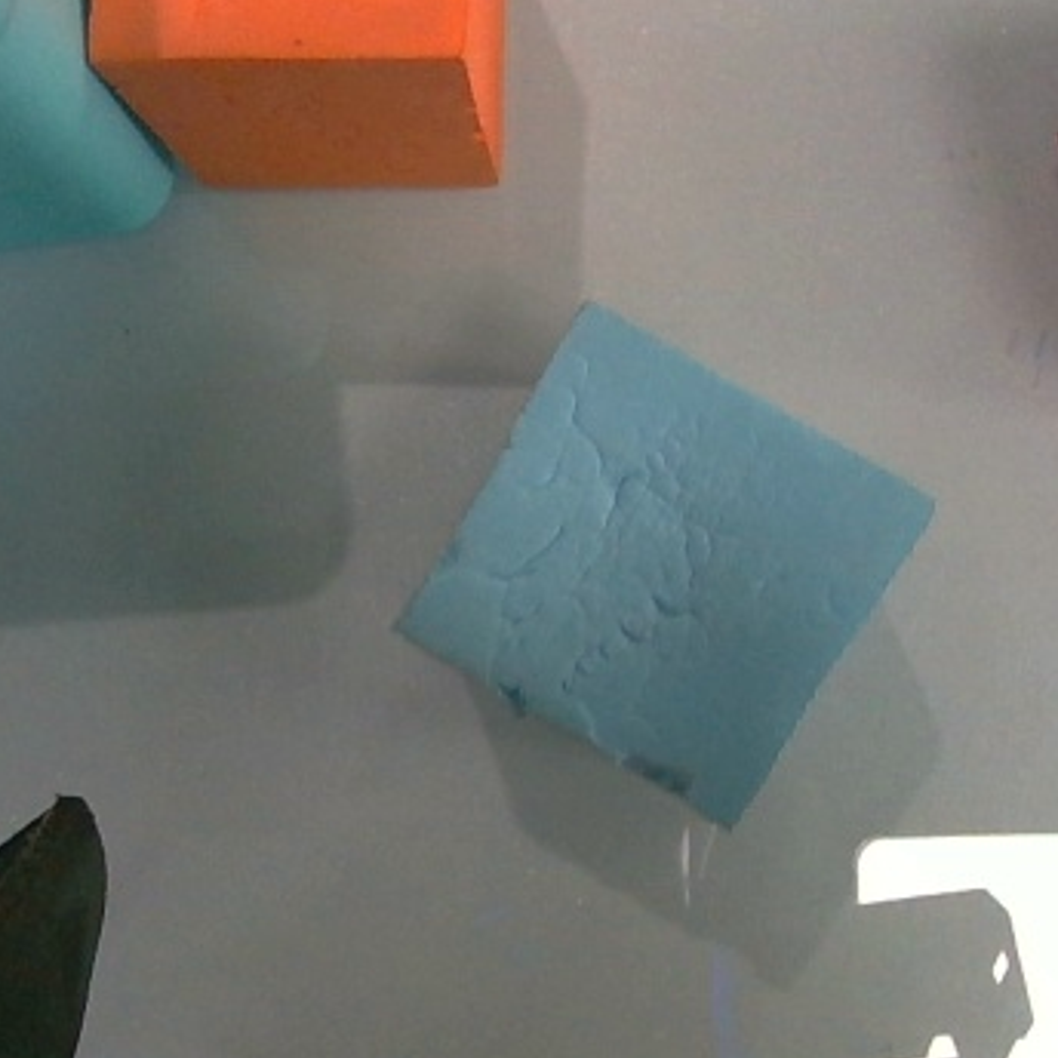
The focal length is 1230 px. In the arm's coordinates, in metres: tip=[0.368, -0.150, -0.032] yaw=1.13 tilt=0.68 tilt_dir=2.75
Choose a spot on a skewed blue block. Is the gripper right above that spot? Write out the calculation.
Skewed blue block: pixel (668, 576)
Spot straight below the gripper: (533, 813)
Gap right in the image ≈ 0.018 m
Gap up in the image ≈ 0.037 m
Image right, in the arm's axes = (cos(yaw), sin(yaw)) = (cos(1.13), sin(1.13)) = (0.427, 0.904)
Image up, in the arm's axes = (-sin(yaw), cos(yaw)) = (-0.904, 0.427)
Move = gap right × image right + gap up × image up = 0.018 × (0.427, 0.904) + 0.037 × (-0.904, 0.427) = (-0.026, 0.032) m
Target = tip + move = (0.368, -0.150) + (-0.026, 0.032) = (0.342, -0.118) m
Length of the move = √((-0.026)² + 0.032²) = 0.041 m
Lined up (within 0.02 m)? 0.041 ≥ 0.02, so no
